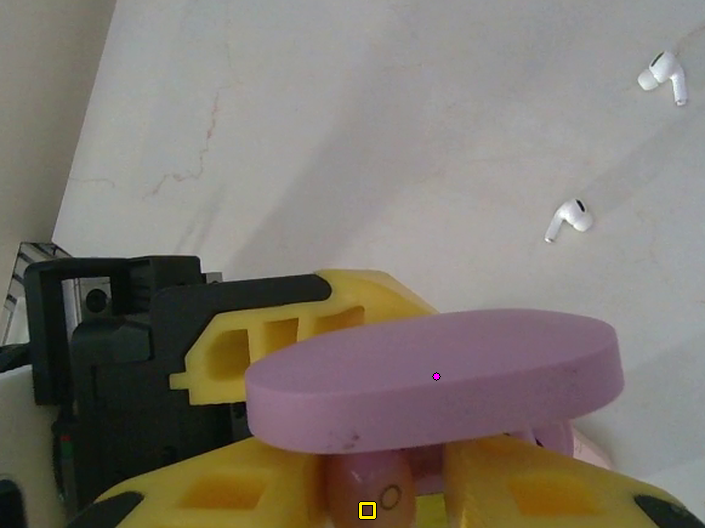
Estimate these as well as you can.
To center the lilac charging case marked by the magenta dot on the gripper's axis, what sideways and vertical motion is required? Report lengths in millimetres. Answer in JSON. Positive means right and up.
{"right_mm": 6, "up_mm": 33}
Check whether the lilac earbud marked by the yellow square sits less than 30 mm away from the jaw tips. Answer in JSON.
{"value": true}
